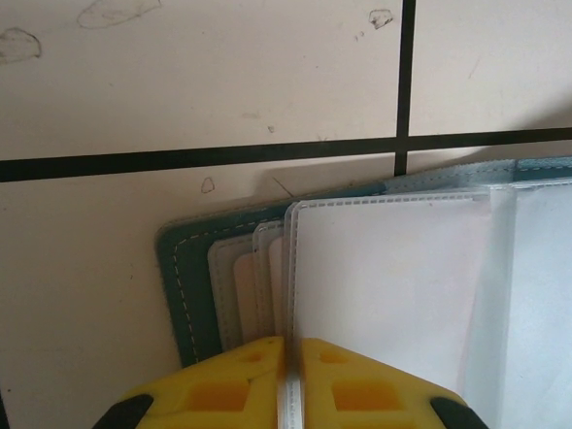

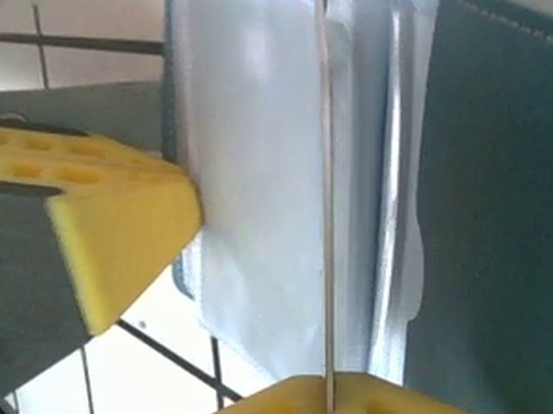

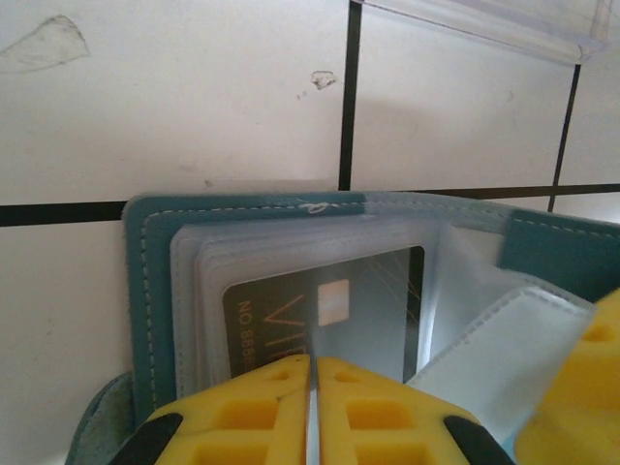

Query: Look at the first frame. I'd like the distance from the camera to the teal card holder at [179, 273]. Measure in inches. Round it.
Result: 3
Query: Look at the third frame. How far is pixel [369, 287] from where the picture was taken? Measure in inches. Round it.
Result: 4
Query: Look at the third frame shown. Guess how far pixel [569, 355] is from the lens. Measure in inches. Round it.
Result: 3
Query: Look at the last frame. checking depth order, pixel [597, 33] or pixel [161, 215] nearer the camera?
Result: pixel [161, 215]
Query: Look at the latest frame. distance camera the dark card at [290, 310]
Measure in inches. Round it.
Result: 4
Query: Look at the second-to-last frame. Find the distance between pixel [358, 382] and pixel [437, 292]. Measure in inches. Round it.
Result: 2
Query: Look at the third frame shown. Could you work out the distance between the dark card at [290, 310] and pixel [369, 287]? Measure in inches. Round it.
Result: 1
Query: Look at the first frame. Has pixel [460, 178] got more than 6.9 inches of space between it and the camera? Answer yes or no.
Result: No.
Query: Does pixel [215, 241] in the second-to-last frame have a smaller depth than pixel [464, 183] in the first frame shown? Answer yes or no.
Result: No.
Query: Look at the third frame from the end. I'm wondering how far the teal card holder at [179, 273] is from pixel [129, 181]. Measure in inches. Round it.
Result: 1
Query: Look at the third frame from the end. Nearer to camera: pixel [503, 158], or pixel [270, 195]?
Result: pixel [270, 195]
